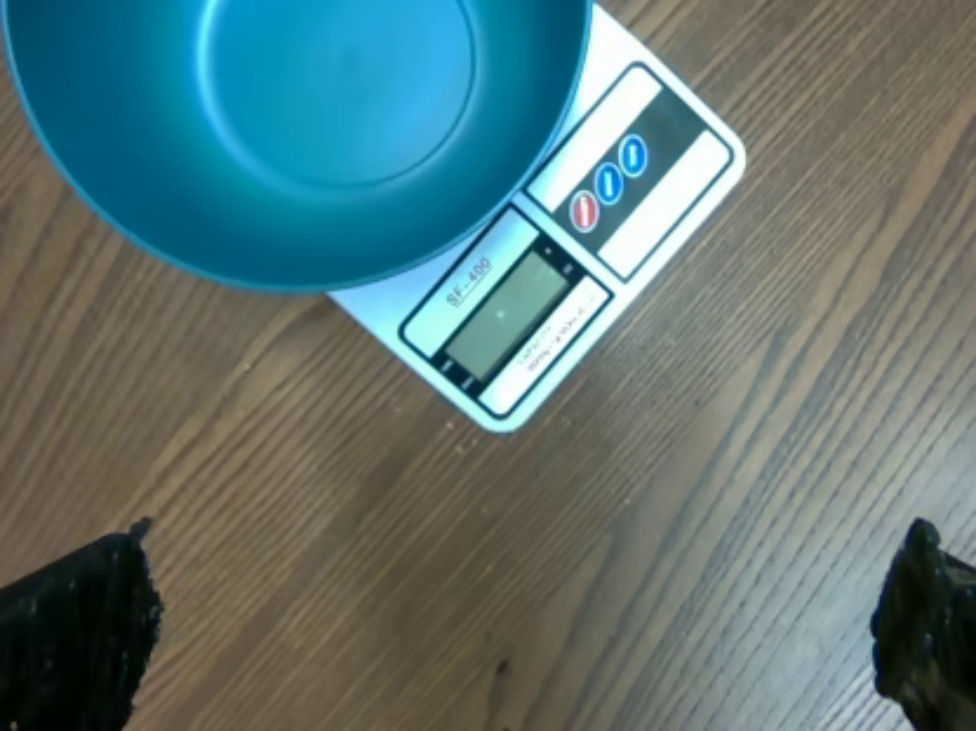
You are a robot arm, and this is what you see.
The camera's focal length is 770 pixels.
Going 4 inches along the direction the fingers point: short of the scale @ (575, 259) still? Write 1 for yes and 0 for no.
1
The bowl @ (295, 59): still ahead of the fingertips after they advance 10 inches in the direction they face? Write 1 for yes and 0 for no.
0
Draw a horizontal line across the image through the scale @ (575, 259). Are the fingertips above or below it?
Below
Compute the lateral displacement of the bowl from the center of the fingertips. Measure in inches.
Left: 3 inches
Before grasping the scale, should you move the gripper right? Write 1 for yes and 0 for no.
1
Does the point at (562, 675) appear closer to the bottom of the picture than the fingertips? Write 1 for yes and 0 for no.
1
